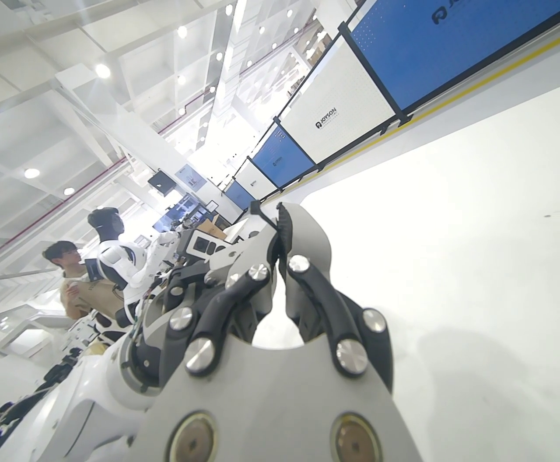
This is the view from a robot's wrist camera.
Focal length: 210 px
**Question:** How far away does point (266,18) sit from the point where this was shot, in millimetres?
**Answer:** 5190mm

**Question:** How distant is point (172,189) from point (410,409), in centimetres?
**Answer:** 478.6cm

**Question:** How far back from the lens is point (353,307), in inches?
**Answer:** 3.0in

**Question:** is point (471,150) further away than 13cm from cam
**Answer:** Yes

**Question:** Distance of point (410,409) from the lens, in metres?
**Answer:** 0.150m

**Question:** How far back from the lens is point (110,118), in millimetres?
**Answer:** 3644mm

